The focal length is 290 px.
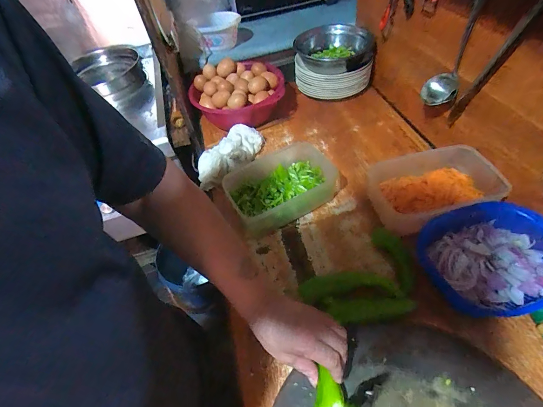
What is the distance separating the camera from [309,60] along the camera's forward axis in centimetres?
79.6

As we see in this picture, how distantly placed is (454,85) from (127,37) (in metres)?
1.167

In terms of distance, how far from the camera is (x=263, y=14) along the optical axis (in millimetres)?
1021

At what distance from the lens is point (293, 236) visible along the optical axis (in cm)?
59.8

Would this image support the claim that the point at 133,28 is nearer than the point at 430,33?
No

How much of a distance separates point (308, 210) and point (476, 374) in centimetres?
36.9

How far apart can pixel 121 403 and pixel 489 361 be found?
46.5cm

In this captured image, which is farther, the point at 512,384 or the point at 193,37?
the point at 193,37

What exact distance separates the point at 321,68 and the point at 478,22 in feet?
1.232

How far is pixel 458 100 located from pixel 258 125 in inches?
19.94

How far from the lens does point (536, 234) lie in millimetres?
471

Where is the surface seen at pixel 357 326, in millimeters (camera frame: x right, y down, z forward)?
(129, 184, 436)

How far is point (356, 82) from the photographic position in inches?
30.70

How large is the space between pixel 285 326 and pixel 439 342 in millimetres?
235

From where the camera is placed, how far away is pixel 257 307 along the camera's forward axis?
0.379 metres

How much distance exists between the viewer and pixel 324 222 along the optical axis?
60.8 centimetres

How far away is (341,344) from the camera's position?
1.210 ft

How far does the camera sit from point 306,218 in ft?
2.022

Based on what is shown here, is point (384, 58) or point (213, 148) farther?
point (384, 58)

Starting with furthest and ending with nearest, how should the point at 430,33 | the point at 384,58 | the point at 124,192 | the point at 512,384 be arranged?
the point at 384,58
the point at 430,33
the point at 512,384
the point at 124,192

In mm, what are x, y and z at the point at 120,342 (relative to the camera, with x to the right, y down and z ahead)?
(-116, 107, 225)

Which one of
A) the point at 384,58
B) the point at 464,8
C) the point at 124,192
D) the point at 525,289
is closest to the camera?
the point at 124,192

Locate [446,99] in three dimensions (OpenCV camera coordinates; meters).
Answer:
(0.353, -0.210, 0.589)
